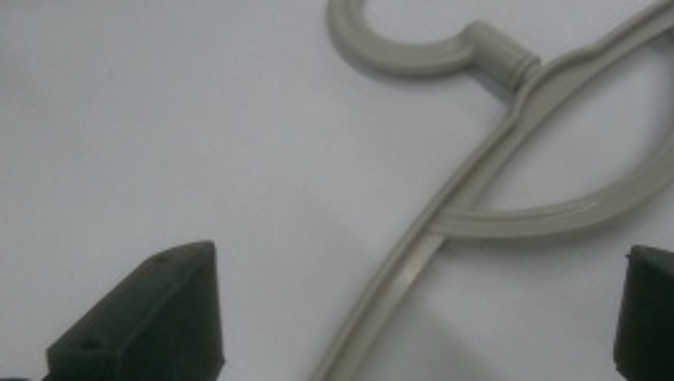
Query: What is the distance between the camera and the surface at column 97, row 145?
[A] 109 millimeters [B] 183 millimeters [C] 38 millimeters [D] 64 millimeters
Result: [B] 183 millimeters
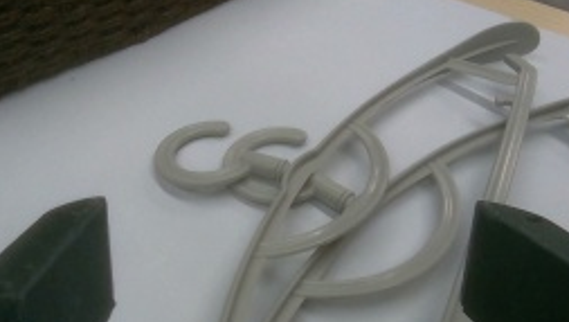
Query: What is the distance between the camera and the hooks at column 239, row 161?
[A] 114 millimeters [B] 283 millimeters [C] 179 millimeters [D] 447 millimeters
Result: [B] 283 millimeters
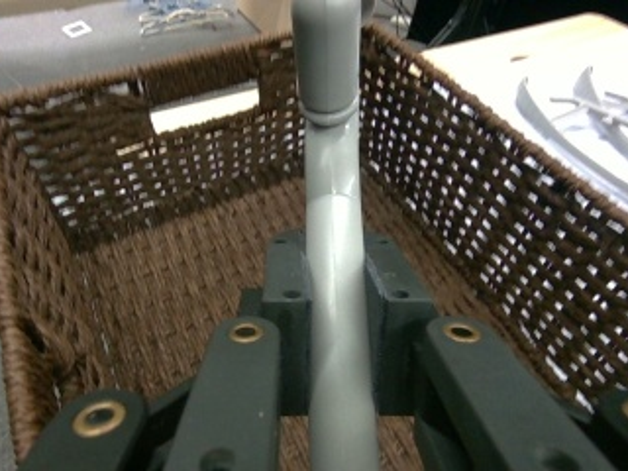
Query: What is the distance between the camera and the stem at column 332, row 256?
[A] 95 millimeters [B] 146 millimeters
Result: [A] 95 millimeters
